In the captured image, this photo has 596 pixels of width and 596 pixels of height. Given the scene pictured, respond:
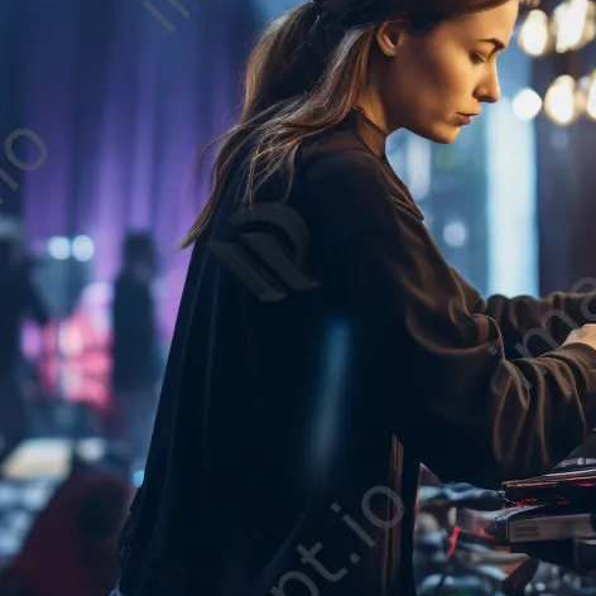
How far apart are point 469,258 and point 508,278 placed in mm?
409

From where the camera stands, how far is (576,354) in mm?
1667

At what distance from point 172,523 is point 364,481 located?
22cm

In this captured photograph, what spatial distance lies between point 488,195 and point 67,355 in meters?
3.99

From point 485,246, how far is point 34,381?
13.6ft

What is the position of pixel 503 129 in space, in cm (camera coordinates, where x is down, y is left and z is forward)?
(-154, -188, 1342)

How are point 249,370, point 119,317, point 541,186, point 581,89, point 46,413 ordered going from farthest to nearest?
point 46,413
point 119,317
point 541,186
point 581,89
point 249,370

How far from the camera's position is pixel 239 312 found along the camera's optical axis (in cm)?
162

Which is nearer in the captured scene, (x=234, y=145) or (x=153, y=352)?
(x=234, y=145)

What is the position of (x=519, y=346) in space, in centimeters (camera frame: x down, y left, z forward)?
(8, -34, 229)

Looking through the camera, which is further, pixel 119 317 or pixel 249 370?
pixel 119 317

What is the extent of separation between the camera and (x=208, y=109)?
1388 centimetres

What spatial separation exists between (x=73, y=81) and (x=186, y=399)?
41.4ft

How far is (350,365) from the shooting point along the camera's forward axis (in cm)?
159

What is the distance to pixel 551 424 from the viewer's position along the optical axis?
62.2 inches

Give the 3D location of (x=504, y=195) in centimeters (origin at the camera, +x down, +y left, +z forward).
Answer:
(-94, -189, 1346)

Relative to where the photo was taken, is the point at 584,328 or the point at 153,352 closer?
the point at 584,328

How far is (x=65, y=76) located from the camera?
13936 millimetres

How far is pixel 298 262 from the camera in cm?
160

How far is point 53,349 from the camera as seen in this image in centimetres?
1322

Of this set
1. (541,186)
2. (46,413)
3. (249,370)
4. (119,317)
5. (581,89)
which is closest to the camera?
(249,370)

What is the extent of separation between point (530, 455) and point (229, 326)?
13.9 inches

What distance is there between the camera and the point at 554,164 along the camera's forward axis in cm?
595
